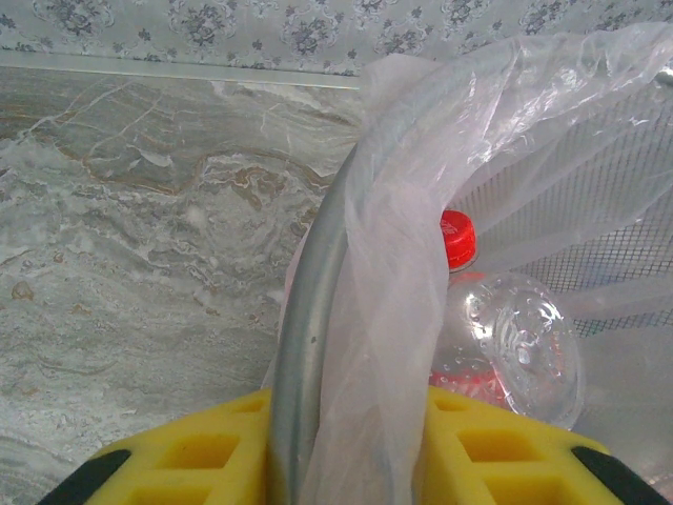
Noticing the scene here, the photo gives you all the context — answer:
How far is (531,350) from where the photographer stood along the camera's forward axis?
0.755 feet

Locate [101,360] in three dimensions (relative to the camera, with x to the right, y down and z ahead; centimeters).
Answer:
(-17.9, 8.0, 30.5)

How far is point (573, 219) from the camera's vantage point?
203 millimetres

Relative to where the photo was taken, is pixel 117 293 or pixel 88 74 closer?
pixel 117 293

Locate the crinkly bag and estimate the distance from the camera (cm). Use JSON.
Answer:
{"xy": [421, 210], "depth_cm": 8.5}

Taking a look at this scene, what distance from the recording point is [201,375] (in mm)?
322

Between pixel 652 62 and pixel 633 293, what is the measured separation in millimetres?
133

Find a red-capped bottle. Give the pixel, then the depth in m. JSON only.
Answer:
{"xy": [505, 347], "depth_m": 0.225}

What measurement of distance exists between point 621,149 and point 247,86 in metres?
0.387

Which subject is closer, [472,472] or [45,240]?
[472,472]

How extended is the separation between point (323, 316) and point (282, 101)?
0.431 m

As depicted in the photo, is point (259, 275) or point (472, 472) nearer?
point (472, 472)

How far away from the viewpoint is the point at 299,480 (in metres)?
0.064

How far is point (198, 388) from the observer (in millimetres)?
317

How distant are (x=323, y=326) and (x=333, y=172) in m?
0.380

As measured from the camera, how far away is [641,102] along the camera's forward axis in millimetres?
146

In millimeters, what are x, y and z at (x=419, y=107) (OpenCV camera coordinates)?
(18, -34, 96)

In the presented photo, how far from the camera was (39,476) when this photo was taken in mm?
268

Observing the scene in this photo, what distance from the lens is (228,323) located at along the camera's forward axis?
0.344m
